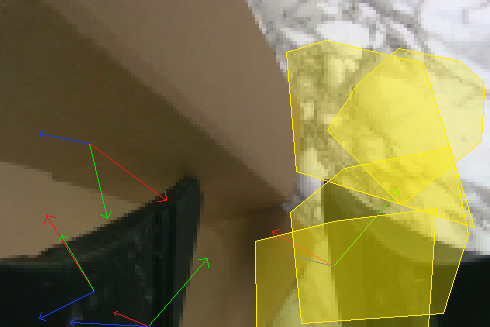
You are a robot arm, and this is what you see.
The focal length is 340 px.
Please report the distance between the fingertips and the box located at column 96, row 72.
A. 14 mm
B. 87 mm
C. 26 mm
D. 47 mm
B.
